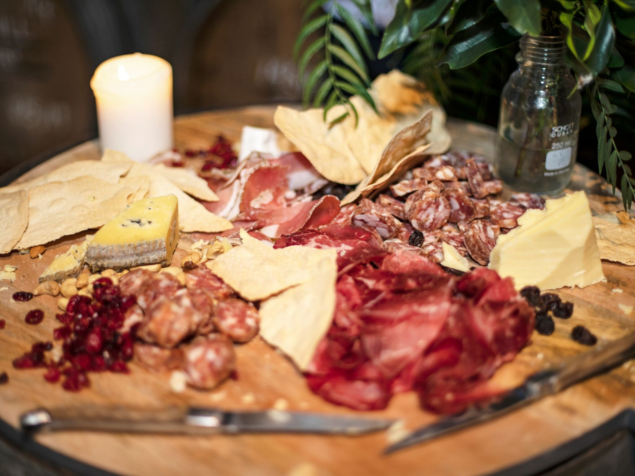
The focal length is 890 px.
> How much distance lies between the cured meat slice at (x=209, y=361) and the silver knife at (x=195, y=422), point to point? Tell me briefly.
Just about 4.5 cm.
> Give me the direct distance from the flatbread cracker at (x=267, y=267) to the white pillar candle at (x=135, y=104). Tell me briefly.
roughly 25.8 cm
> How far off is the silver knife at (x=195, y=422) from whoever took this picture? Tell me briefly.
54.0 cm.
> Camera distance of the glass bottle at (x=538, y=119)? Tell me briefly.
74.1 cm, roughly.
> Please tell me the depth of the cured meat slice at (x=209, y=361) as seen from the camera. Tell me briefly.
Depth: 57.0 cm.
